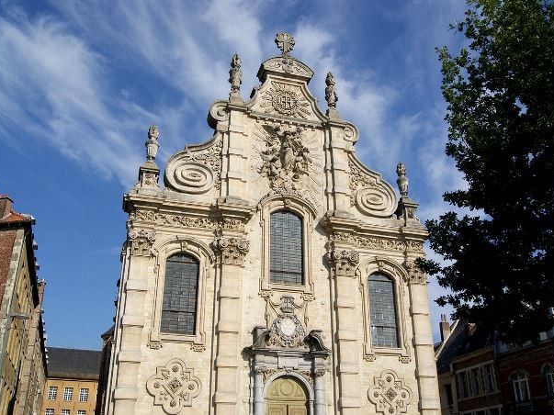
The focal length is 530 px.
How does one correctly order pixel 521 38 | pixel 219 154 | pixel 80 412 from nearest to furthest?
pixel 521 38 < pixel 219 154 < pixel 80 412

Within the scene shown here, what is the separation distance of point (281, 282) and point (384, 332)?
4330 mm

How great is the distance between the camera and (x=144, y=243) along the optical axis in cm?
1817

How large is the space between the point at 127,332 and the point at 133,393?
1.85 meters

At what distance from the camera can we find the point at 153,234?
60.4ft

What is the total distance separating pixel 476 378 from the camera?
3026cm

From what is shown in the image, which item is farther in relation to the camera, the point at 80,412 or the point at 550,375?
the point at 80,412

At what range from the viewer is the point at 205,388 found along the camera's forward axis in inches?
669

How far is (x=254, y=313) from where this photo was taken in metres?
18.5

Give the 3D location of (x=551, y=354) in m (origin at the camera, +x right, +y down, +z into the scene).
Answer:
(12.69, 6.81, 24.65)

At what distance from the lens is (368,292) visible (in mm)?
20435

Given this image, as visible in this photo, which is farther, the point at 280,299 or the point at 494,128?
the point at 280,299

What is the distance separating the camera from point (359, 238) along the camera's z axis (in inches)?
833

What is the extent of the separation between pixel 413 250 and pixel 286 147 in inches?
260

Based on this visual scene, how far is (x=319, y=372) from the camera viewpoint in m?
17.9

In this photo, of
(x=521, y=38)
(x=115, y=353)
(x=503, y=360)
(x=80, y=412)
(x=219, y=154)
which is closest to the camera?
(x=521, y=38)

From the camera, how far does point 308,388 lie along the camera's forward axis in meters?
17.9

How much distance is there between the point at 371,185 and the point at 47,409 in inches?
1918

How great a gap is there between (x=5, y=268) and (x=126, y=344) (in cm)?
511

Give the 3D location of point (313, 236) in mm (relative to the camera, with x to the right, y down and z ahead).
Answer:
(1422, 1121, 20590)

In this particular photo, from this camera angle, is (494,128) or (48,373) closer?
(494,128)

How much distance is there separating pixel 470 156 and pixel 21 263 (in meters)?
15.2

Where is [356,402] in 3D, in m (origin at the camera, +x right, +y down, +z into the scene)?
(2.70, 6.59, 17.94)
